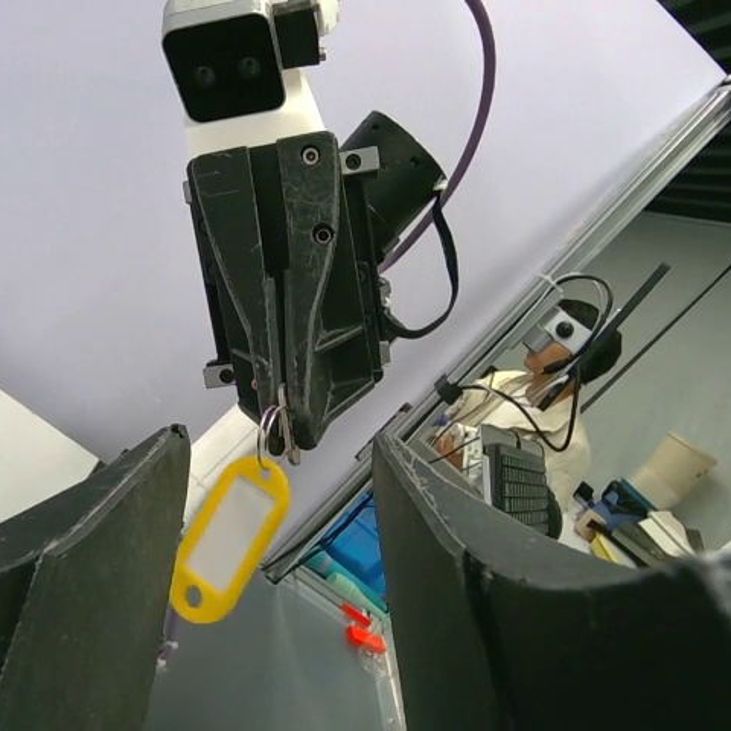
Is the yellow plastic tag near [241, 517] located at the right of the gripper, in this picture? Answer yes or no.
no
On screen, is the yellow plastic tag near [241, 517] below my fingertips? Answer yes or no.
yes
